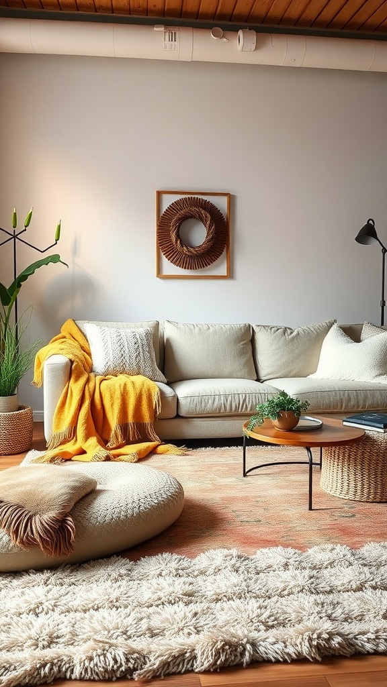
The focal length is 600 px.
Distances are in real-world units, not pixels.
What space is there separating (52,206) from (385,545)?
3623mm

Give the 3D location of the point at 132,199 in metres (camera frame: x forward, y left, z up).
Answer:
(4.85, 0.49, 1.16)

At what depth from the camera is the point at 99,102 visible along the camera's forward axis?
188 inches

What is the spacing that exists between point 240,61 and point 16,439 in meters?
3.28

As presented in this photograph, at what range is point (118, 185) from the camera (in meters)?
4.83

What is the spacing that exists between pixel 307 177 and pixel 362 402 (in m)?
2.07

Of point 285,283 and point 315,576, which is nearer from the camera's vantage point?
point 315,576

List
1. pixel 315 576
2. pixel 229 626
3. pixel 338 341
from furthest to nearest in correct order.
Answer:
pixel 338 341
pixel 315 576
pixel 229 626

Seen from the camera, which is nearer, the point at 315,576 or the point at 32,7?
the point at 315,576

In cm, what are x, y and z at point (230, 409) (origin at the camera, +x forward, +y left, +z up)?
(390, -24, -43)

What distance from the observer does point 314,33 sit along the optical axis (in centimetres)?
486

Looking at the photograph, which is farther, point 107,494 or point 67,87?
point 67,87

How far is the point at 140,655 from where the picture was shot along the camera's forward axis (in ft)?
5.01

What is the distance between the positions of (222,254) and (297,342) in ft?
3.25

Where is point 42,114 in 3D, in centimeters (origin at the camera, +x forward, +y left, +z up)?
(475, 119, 181)

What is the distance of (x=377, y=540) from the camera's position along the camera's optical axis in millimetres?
2363

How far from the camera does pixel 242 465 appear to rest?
11.3 feet

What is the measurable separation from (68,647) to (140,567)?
1.73 feet

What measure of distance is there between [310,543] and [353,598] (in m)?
0.50

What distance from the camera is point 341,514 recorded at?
2.69 m

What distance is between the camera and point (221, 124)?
16.1 feet

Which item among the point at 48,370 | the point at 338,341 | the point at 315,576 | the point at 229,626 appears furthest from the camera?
the point at 338,341

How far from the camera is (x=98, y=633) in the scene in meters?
1.61
